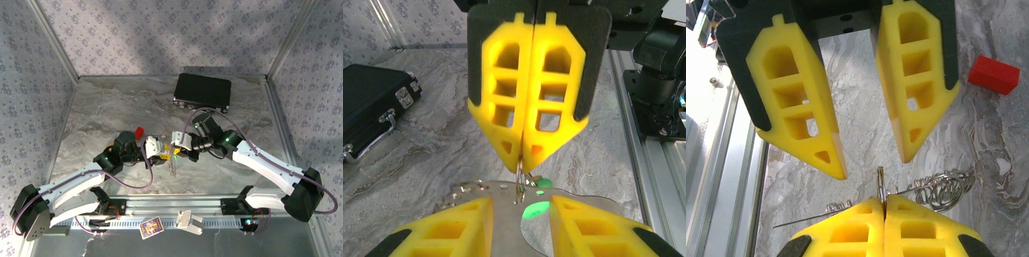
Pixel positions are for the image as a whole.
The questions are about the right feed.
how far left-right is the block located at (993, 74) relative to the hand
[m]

It comes to 0.151 meters right.

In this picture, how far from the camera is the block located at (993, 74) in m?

It's roughly 0.321 meters from the lens.

